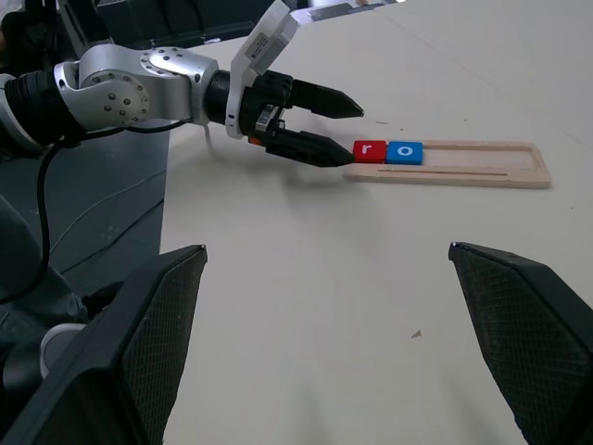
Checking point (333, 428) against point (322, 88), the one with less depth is point (333, 428).
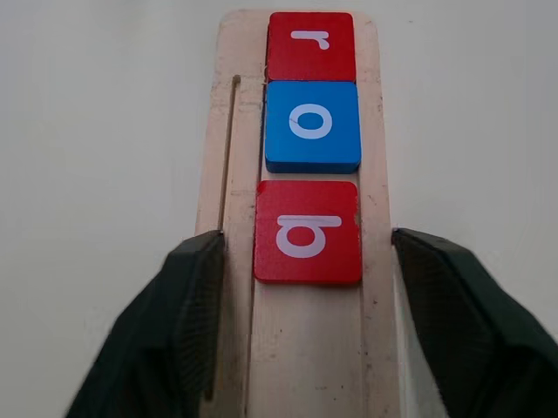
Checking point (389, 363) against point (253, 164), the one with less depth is point (389, 363).
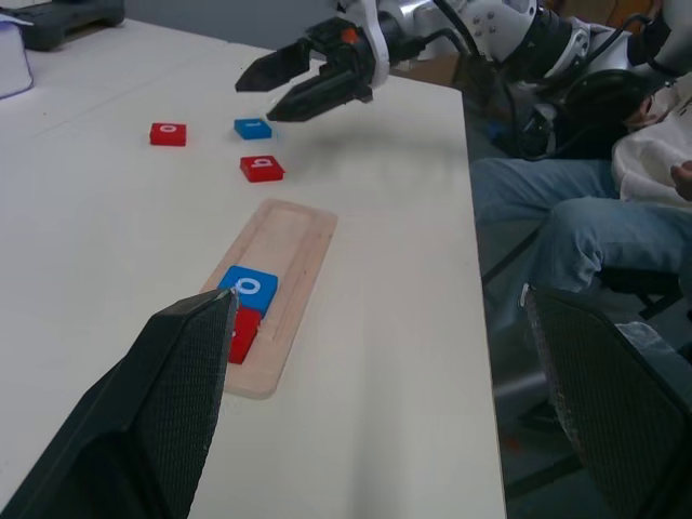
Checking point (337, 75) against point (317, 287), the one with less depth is point (317, 287).
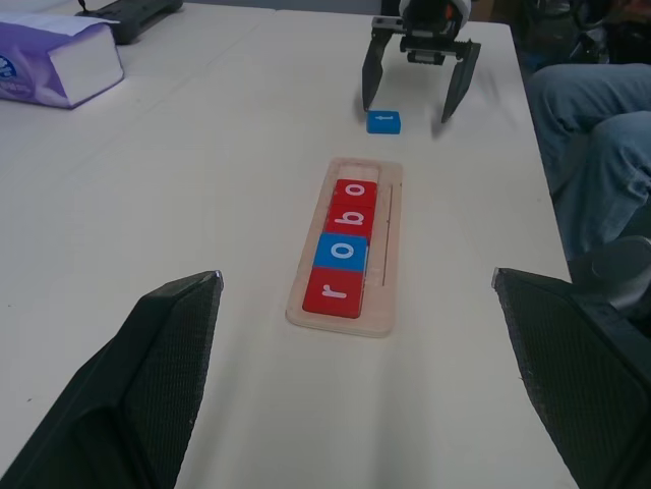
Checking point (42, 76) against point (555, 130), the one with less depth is point (42, 76).
